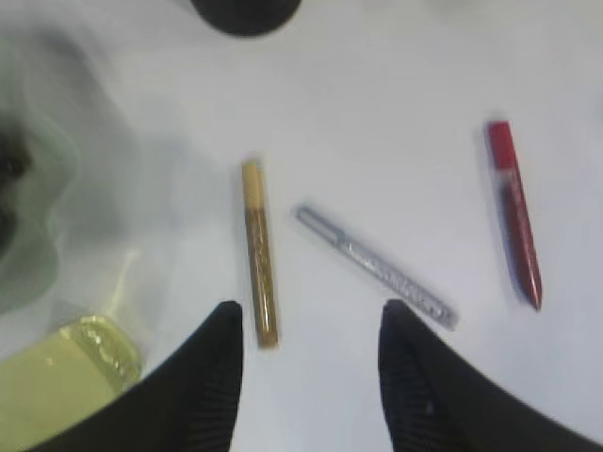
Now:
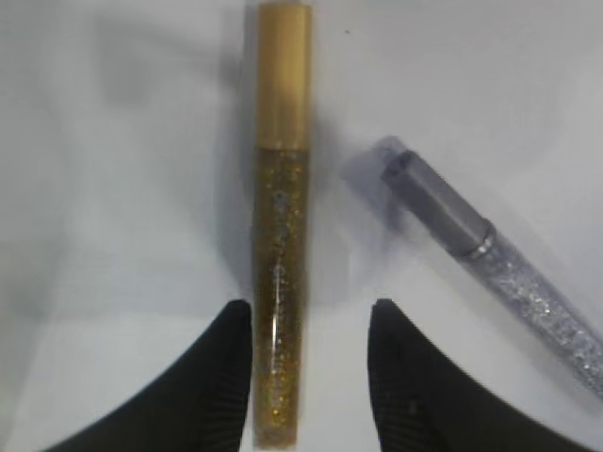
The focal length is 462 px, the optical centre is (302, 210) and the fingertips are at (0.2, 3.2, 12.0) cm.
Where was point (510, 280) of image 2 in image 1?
[351, 250]
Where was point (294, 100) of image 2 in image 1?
[255, 197]
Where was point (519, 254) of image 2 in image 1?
[354, 240]
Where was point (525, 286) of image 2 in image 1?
[360, 253]
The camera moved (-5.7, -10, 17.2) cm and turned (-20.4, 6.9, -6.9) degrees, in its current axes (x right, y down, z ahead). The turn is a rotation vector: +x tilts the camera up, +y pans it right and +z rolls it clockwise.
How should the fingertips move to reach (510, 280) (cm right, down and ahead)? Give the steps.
In image 1: (351, 250)
Lens distortion: small
With the camera's turn undone = (351, 250) rotated by (20.4, -6.9, 6.9) degrees = (300, 85)
Parallax in x = 300 − 510 = -210 px
Pixels from centre = 300 − 302 = -2 px
Depth = (focal length × move right − pixels from centre × move ahead) ÷ parallax = (462 × (-5.7) − (-2) × 17.2) ÷ (-210) = (-2633.4 − (-34.4)) ÷ (-210) = -2599 ÷ (-210) = 12.4 cm
Right of the camera = (x − centre x) × depth ÷ focal length = (510 − 302) × 12.4 ÷ 462 = 5.6 cm
Down from the camera = (y − centre y) × depth ÷ focal length = (280 − 210) × 12.4 ÷ 462 = 1.9 cm
From the fingertips = (right, down, depth) − fingertips = (5.6, 1.9, 12.4) − (0.2, 3.2, 12.0) = (5.4, -1.3, 0.4) cm
Between the fingers? no
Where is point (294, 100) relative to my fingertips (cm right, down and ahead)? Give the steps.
In image 1: (255, 197)
Lens distortion: small
With the camera's turn undone = (255, 197) rotated by (20.4, -6.9, 6.9) degrees = (204, 11)
Parallax in x = 204 − 294 = -90 px
Pixels from centre = 204 − 302 = -98 px
Depth = (focal length × move right − pixels from centre × move ahead) ÷ parallax = (462 × (-5.7) − (-98) × 17.2) ÷ (-90) = (-2633.4 − (-1685.6)) ÷ (-90) = -947.8 ÷ (-90) = 10.5 cm
Right of the camera = (x − centre x) × depth ÷ focal length = (294 − 302) × 10.5 ÷ 462 = -0.2 cm
Down from the camera = (y − centre y) × depth ÷ focal length = (100 − 210) × 10.5 ÷ 462 = -2.5 cm
From the fingertips = (right, down, depth) − fingertips = (-0.2, -2.5, 10.5) − (0.2, 3.2, 12.0) = (-0.4, -5.7, -1.5) cm
Between the fingers? no
